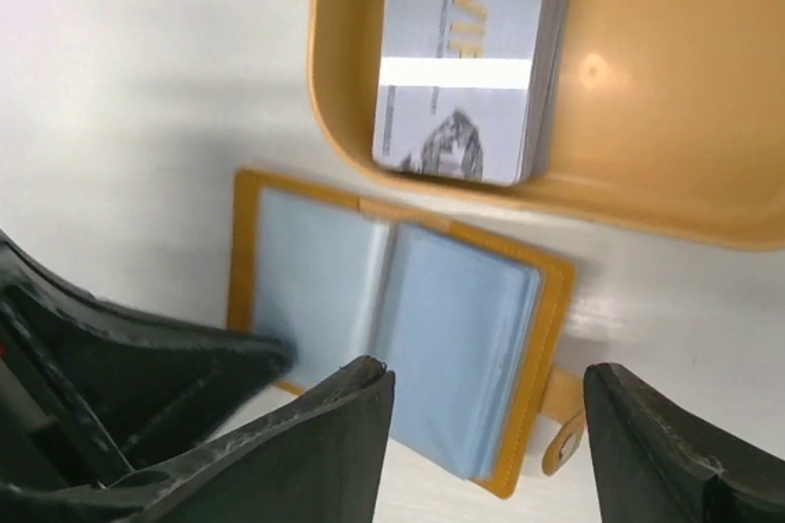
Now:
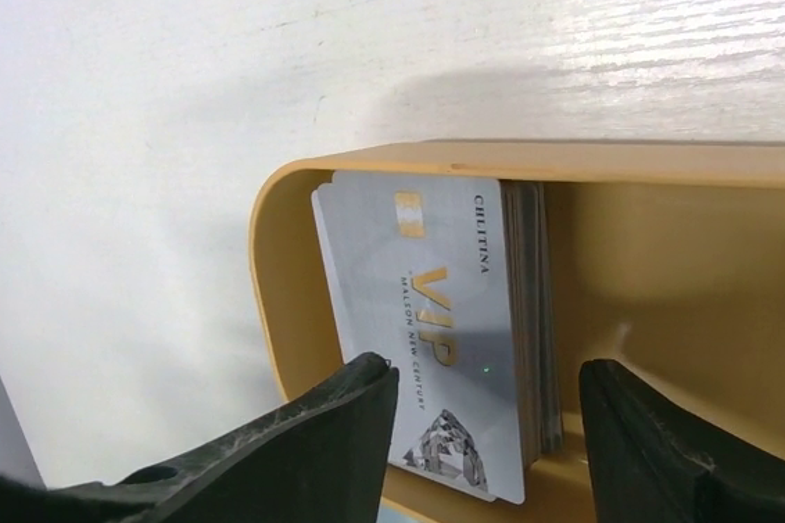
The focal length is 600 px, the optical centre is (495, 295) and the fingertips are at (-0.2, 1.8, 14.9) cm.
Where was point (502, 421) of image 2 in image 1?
[512, 110]
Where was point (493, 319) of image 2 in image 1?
[520, 34]
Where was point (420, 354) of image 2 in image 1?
[445, 61]
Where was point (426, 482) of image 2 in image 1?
[421, 178]
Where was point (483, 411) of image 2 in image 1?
[495, 104]
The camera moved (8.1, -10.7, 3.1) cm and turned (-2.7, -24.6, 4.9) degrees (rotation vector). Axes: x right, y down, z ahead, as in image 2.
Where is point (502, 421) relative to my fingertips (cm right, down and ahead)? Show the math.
In image 1: (512, 110)
Lens distortion: small
Without the rotation = (512, 110) rotated by (2.7, 24.6, -4.9) degrees = (773, 43)
Disparity in y = 43 - 421 = -378 px
Pixels from centre = 43 - 295 = -252 px
Depth = (focal length × move down - pixels from centre × move ahead) / disparity = (600 × (-10.7) - (-252) × 3.1) / (-378) = (-6420 - (-781.2)) / (-378) = -5638.8 / (-378) = 14.9 cm
Right of the camera = (x - centre x) × depth / focal length = (502 - 495) × 14.9 / 600 = 0.2 cm
Down from the camera = (y - centre y) × depth / focal length = (421 - 295) × 14.9 / 600 = 3.1 cm
Offset = (right, down, depth) - fingertips = (0.2, 3.1, 14.9) - (-0.2, 1.8, 14.9) = (0.4, 1.3, 0.0) cm
Between the fingers? yes
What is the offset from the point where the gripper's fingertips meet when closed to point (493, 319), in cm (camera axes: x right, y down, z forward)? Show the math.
In image 1: (520, 34)
Lens distortion: small
Without the rotation = (520, 34) rotated by (2.7, 24.6, -4.9) degrees = (776, -46)
Disparity in y = -46 - 319 = -365 px
Pixels from centre = -46 - 295 = -341 px
Depth = (focal length × move down - pixels from centre × move ahead) / disparity = (600 × (-10.7) - (-341) × 3.1) / (-365) = (-6420 - (-1057.1)) / (-365) = -5362.9 / (-365) = 14.7 cm
Right of the camera = (x - centre x) × depth / focal length = (493 - 495) × 14.7 / 600 = 0.0 cm
Down from the camera = (y - centre y) × depth / focal length = (319 - 295) × 14.7 / 600 = 0.6 cm
Offset = (right, down, depth) - fingertips = (0.0, 0.6, 14.7) - (-0.2, 1.8, 14.9) = (0.2, -1.2, -0.2) cm
Between the fingers? maybe
